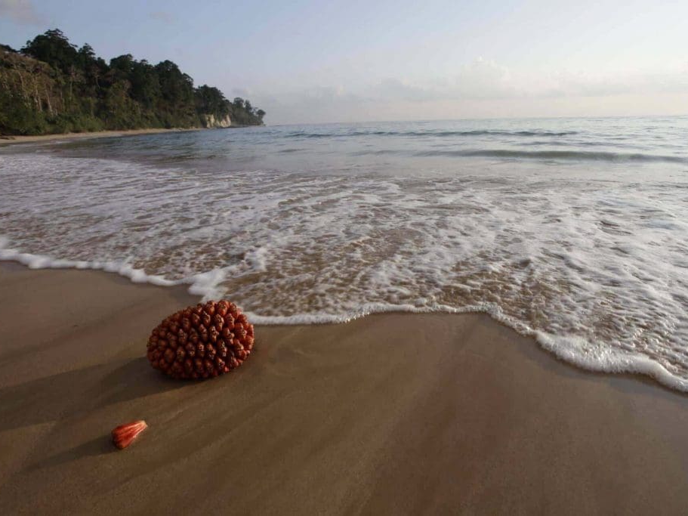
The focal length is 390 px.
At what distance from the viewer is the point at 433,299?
2746 mm

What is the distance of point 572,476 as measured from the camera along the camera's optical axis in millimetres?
1411

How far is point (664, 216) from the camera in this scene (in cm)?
465

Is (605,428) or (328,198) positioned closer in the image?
(605,428)

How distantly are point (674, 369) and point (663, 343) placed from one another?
0.25 m

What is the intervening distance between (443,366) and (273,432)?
939 millimetres

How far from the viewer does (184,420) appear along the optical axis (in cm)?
169

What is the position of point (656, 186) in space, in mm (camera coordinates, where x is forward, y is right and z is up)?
(6694, 5364, 1219)

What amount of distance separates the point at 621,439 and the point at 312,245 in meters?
2.84

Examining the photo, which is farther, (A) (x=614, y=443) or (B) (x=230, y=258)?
(B) (x=230, y=258)

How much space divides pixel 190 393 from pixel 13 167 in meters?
14.1

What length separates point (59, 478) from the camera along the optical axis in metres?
1.41

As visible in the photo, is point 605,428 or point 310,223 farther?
point 310,223

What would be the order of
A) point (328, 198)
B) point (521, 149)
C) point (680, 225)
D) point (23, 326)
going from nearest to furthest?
point (23, 326)
point (680, 225)
point (328, 198)
point (521, 149)

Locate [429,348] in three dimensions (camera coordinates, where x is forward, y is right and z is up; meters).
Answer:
(2.20, 0.48, -0.52)

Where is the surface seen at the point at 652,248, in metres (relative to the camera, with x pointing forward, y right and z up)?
(3.58, 2.83, 0.09)

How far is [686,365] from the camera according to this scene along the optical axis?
1985 mm

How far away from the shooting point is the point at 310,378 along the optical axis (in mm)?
1961

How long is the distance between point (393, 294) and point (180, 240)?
2.51m

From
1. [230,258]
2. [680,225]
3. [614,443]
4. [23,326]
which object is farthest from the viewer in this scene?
[680,225]

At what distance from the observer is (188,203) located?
6004mm

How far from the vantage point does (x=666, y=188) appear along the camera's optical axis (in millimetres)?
6511

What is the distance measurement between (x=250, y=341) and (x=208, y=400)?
0.38 meters
